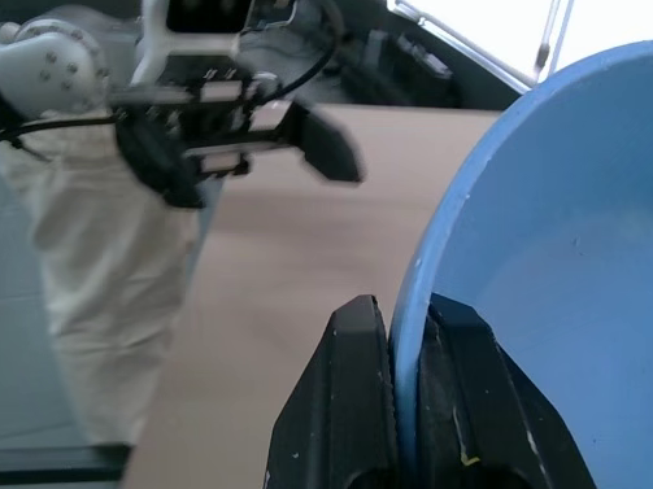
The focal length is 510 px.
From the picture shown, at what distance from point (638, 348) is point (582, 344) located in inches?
0.71

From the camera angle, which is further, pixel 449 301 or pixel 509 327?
pixel 509 327

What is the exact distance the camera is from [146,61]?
259 mm

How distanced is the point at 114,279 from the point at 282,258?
49.5cm

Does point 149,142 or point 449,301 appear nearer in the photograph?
point 449,301

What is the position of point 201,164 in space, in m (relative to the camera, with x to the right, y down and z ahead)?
(-0.067, -0.043, 0.279)

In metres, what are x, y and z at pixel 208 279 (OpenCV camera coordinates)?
(-0.085, 0.025, 0.374)

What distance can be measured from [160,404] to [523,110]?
0.898 ft

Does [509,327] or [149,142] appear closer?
[509,327]

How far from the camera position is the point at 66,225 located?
0.73m

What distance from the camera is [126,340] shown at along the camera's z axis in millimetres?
848

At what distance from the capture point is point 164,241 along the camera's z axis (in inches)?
31.28

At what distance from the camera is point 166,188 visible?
0.23 meters

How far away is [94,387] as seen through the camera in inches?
34.39

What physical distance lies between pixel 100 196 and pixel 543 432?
29.29 inches

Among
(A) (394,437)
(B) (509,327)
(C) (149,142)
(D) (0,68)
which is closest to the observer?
(A) (394,437)

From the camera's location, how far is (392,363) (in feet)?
0.24

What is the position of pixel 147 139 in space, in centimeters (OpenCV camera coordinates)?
(-8.1, -4.7, 23.4)

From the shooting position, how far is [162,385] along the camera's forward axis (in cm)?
30.4

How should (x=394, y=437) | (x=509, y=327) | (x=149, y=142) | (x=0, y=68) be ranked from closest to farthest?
(x=394, y=437) < (x=509, y=327) < (x=149, y=142) < (x=0, y=68)

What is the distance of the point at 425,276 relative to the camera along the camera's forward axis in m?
0.07

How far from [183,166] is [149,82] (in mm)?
64

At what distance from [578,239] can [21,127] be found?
1.131 ft
